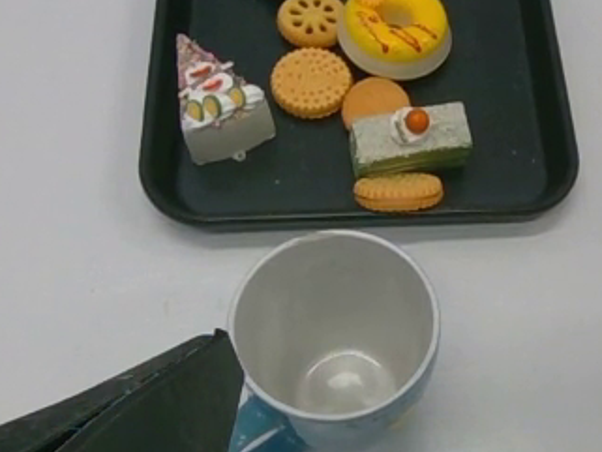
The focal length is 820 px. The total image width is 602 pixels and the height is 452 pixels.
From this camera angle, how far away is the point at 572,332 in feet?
1.368

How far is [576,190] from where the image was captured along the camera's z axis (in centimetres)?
46.0

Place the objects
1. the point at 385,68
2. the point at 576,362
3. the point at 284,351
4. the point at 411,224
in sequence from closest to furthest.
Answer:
the point at 284,351 < the point at 576,362 < the point at 411,224 < the point at 385,68

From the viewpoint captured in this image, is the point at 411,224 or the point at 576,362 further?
the point at 411,224

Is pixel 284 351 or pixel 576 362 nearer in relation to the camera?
pixel 284 351

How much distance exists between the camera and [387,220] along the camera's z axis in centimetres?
45.0

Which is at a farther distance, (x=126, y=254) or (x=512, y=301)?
(x=126, y=254)

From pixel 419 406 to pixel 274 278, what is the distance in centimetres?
11.4

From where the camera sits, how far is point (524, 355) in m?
0.414

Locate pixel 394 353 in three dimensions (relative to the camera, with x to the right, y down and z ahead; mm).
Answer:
(45, 61, 391)

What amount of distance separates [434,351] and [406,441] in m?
0.106

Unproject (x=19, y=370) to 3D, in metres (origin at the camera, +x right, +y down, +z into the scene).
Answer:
(-0.133, 0.071, 0.439)

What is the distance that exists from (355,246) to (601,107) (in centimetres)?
23.5

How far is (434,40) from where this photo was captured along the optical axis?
48.7 cm

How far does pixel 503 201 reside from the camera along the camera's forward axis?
1.508 ft

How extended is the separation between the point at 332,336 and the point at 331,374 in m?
0.023

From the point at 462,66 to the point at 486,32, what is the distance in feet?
0.110

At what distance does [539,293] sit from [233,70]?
0.230 metres

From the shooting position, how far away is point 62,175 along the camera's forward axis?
49.4cm

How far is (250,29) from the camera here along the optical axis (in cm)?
53.4

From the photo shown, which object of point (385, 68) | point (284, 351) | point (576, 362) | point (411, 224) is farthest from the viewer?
point (385, 68)

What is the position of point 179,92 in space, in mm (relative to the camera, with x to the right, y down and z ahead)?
(-67, -77, 512)

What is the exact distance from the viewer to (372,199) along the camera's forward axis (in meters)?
0.435
